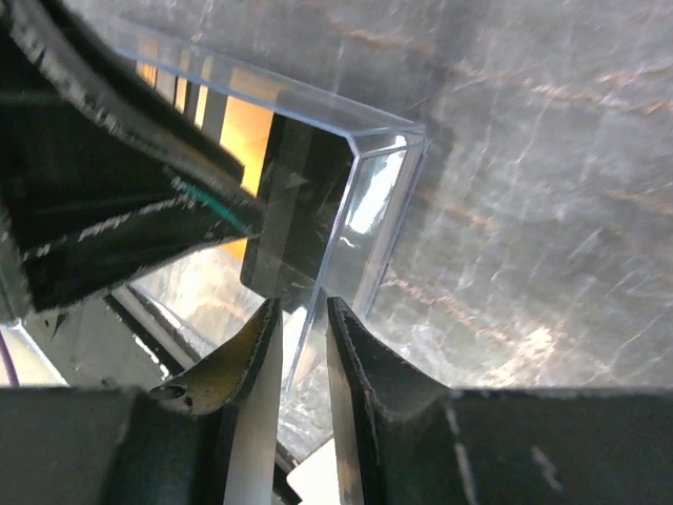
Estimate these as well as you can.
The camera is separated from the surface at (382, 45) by 171 mm.
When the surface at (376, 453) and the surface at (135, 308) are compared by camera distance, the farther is the surface at (135, 308).
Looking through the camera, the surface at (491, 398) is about 34 mm away.
